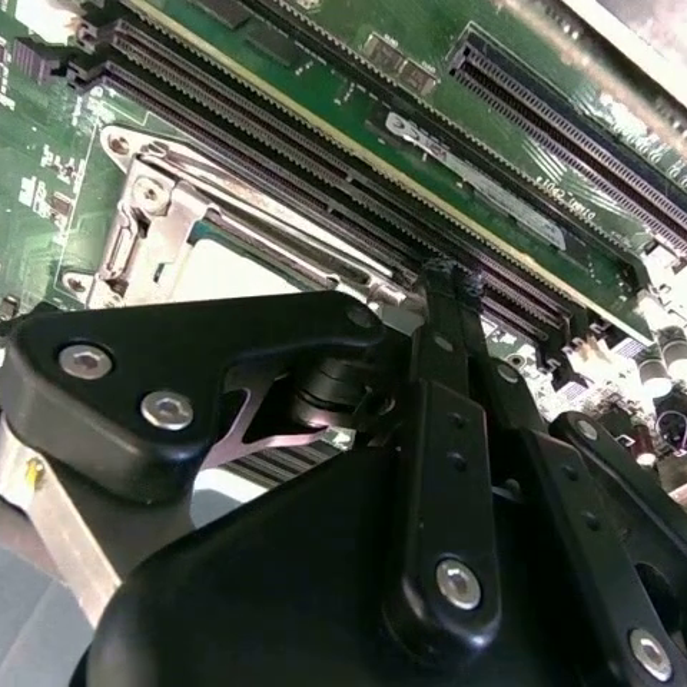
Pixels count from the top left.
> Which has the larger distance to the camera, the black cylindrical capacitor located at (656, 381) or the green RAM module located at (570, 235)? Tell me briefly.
the black cylindrical capacitor
